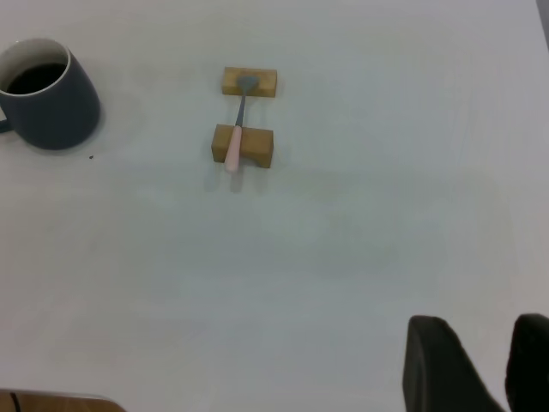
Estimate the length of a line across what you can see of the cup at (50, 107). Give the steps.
Physical size ≈ 11.1 cm
Endpoints: (50, 39), (50, 149)
Size in pixels = 149 − 39 = 110 px
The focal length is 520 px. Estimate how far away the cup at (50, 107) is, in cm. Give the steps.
Depth = focal length × physical size / size in pixels = 520 × 11.1 / 110 = 52.5 cm
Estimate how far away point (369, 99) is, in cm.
59.5
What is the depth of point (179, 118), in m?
0.58
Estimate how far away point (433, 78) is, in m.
0.61
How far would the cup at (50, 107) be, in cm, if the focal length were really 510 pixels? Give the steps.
Depth = focal length × physical size / size in pixels = 510 × 11.1 / 110 = 51.5 cm
